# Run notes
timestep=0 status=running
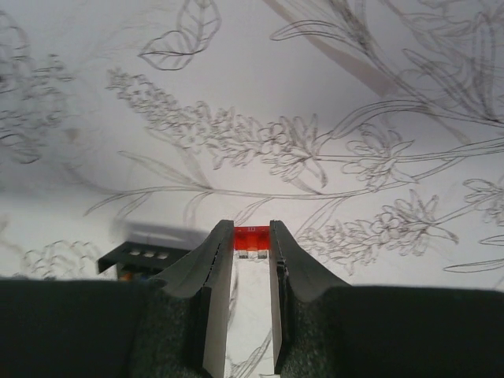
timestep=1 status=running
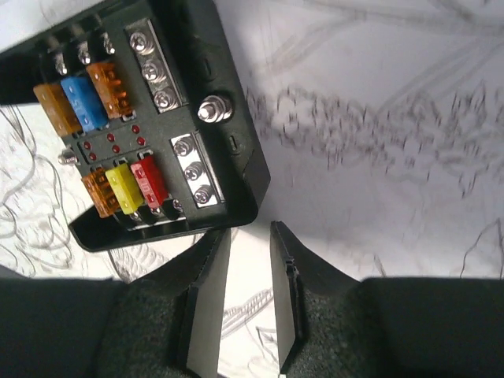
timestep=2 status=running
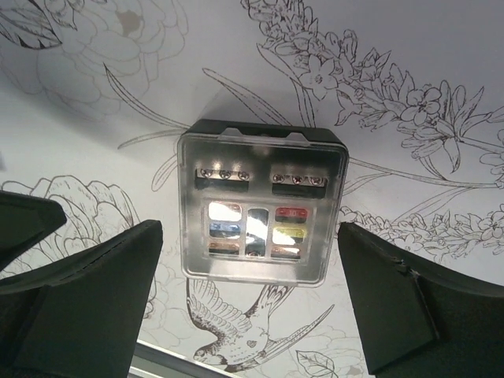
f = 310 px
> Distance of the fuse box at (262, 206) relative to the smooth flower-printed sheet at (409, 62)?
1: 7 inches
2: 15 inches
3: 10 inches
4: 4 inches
4
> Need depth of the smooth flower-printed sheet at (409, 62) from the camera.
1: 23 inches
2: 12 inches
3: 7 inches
3
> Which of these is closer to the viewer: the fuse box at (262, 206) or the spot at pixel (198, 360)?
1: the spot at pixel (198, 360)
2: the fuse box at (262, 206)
2
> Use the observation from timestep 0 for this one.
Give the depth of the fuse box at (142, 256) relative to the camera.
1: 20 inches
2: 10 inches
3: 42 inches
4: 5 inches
2
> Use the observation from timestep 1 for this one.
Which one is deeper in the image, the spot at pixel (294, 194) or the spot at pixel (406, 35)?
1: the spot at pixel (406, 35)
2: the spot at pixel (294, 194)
2
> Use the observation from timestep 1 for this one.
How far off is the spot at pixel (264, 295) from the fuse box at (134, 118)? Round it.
5 inches
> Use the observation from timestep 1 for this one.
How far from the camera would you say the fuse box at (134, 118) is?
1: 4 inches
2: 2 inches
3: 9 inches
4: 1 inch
1
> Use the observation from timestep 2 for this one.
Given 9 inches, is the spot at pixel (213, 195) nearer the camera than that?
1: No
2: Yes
2
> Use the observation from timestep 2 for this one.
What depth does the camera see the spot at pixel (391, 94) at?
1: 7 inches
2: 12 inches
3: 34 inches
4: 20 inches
1
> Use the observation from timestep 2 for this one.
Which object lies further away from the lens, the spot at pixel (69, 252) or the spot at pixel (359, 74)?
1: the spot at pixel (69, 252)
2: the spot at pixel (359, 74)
1
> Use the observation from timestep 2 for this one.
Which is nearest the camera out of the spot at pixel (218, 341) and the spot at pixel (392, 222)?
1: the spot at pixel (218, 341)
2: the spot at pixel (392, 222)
2
